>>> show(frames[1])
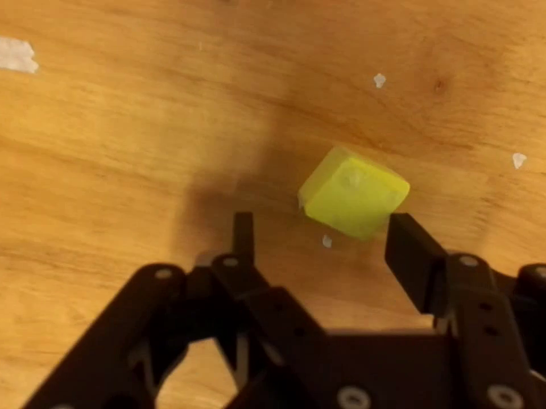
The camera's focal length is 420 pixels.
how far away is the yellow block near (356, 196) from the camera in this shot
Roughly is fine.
Approximately 177 mm.
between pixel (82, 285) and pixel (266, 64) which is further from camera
Pixel (82, 285).
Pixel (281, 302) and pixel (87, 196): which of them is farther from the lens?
Pixel (87, 196).
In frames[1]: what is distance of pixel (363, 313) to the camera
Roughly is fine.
Approximately 216 mm.
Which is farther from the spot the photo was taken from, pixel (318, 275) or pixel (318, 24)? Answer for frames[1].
Pixel (318, 275).
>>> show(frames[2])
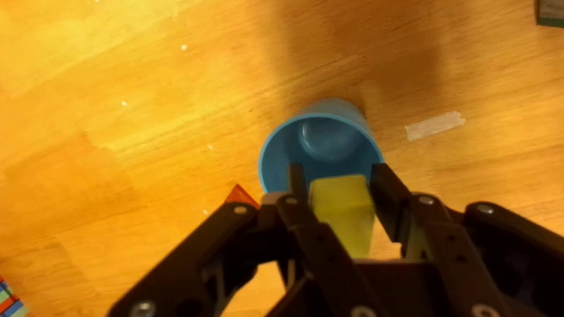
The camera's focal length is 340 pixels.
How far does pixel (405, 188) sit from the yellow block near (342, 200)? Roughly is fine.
Approximately 27 mm.
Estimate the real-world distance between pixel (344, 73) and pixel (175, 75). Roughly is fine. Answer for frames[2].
Approximately 142 mm.
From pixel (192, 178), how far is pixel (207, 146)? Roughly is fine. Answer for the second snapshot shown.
Approximately 40 mm.
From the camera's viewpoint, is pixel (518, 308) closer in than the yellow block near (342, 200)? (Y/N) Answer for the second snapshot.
Y.
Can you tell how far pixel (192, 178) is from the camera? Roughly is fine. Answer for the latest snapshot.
Approximately 326 mm.
